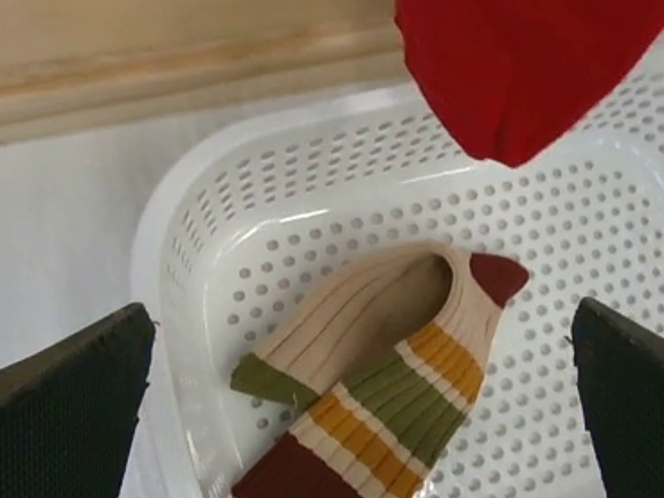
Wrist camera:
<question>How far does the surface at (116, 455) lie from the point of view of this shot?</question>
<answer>Roughly 13.0 centimetres.</answer>
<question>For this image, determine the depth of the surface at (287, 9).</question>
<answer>40.3 centimetres.</answer>
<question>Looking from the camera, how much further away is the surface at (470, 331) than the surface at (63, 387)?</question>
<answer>23.8 centimetres behind.</answer>
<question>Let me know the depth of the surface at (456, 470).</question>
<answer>The depth is 36.6 centimetres.</answer>
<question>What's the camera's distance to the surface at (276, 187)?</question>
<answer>35.1 centimetres or so.</answer>
